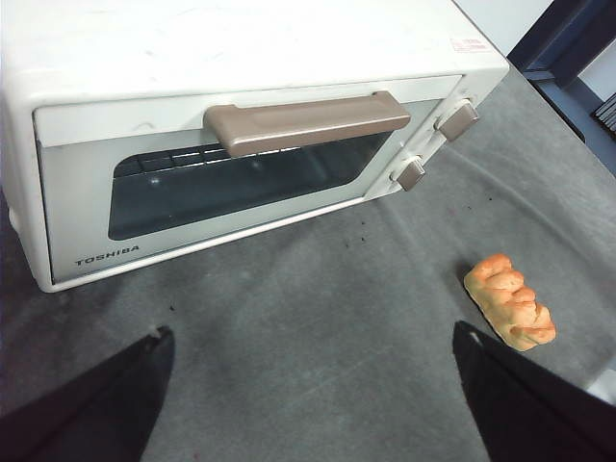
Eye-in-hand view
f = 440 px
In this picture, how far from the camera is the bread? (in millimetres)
451 millimetres
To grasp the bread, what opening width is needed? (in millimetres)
57 millimetres
